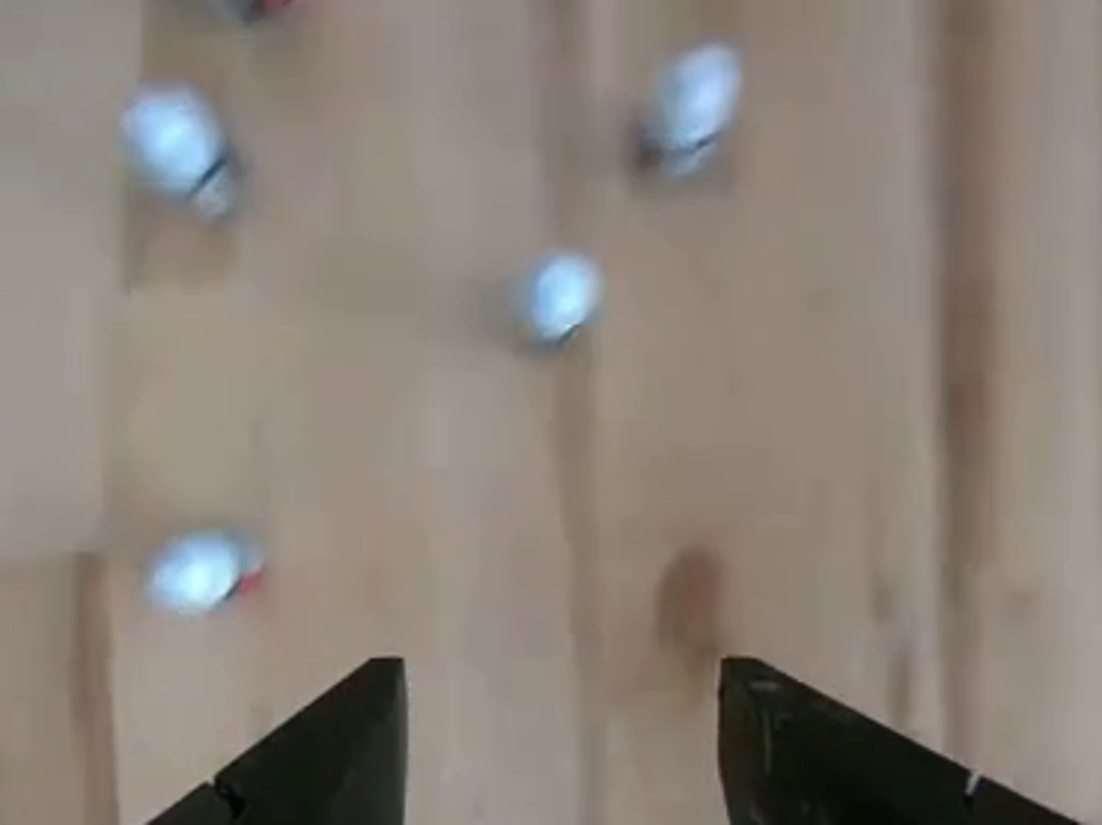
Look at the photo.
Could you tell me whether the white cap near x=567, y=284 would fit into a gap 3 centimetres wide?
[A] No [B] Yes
[B]

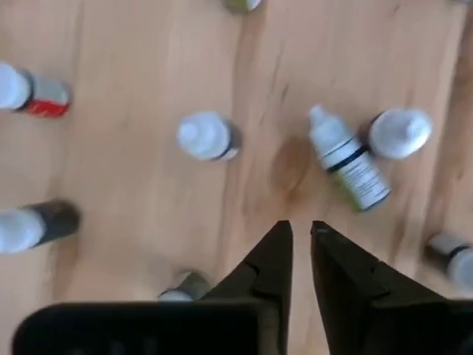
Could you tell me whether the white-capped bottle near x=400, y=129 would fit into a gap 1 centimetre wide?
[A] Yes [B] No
[B]

